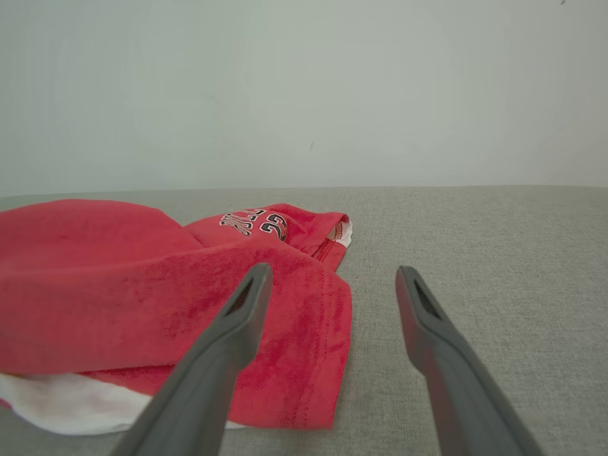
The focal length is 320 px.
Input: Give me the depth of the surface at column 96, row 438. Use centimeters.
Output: About 16.9 centimeters.
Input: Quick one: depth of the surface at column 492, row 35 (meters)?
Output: Roughly 0.422 meters.
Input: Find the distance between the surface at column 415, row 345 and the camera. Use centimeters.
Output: 8.1 centimeters.
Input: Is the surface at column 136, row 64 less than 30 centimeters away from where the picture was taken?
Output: no
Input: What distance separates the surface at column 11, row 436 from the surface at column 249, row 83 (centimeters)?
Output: ~50.7 centimeters
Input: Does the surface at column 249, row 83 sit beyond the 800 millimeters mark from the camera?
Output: no
